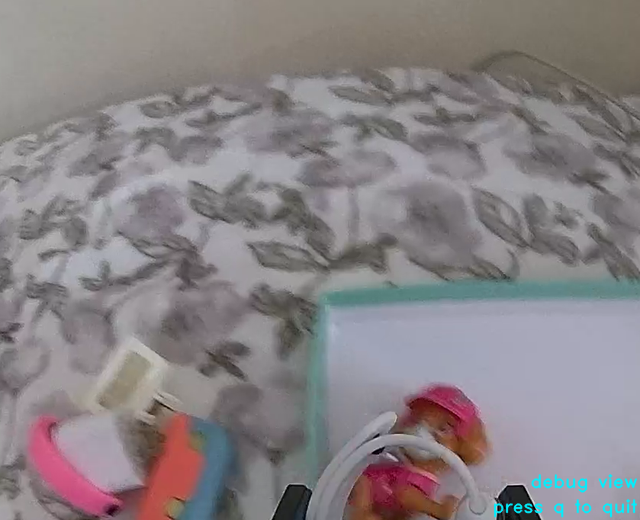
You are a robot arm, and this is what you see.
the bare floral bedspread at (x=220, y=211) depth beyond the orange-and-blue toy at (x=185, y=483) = 13.6 cm
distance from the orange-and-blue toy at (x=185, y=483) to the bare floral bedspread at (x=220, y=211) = 19.8 cm
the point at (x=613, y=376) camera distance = 21.8 cm
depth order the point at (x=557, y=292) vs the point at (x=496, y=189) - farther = the point at (x=496, y=189)
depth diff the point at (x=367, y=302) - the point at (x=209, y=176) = -12.2 cm
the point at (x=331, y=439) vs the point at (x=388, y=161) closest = the point at (x=331, y=439)
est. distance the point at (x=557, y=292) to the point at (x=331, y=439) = 14.7 cm
